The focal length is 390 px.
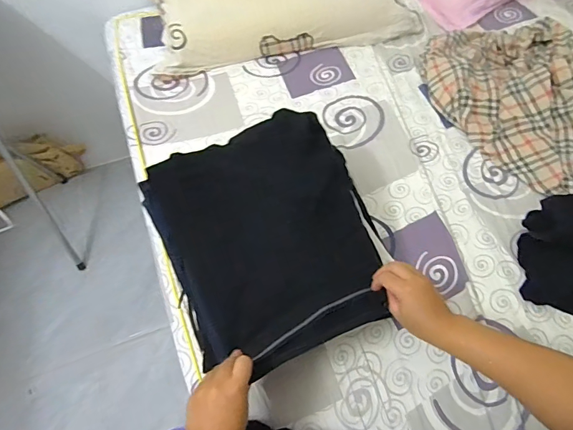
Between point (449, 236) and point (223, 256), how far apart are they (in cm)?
38.1

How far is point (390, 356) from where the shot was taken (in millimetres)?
567

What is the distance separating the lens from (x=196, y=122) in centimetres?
90.5

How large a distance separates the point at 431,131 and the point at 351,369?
0.518 meters

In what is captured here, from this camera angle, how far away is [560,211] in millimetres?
587

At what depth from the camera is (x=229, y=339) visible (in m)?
0.537

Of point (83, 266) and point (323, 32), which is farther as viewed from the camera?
point (83, 266)

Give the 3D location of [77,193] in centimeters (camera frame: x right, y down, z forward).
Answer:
(-74.5, -7.6, 151.2)

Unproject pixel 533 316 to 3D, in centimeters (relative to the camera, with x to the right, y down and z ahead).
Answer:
(38.7, 15.9, 56.8)

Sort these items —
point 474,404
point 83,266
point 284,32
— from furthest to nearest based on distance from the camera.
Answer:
point 83,266
point 284,32
point 474,404

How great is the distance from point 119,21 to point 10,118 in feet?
1.446

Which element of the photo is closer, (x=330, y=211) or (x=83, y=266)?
(x=330, y=211)

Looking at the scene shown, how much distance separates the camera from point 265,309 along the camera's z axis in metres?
0.566

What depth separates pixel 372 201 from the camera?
0.729 m

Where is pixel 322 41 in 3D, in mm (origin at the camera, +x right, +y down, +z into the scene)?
(94, -443, 1007)

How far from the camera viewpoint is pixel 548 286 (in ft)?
1.879

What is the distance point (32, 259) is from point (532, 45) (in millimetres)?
1559

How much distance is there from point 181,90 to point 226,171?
0.454 m

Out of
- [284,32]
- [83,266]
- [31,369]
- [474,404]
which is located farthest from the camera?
[83,266]

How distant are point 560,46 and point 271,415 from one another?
955 millimetres

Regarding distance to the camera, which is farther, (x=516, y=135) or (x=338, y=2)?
(x=338, y=2)

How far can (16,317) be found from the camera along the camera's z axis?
1249 millimetres

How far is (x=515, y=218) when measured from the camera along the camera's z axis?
0.662 meters
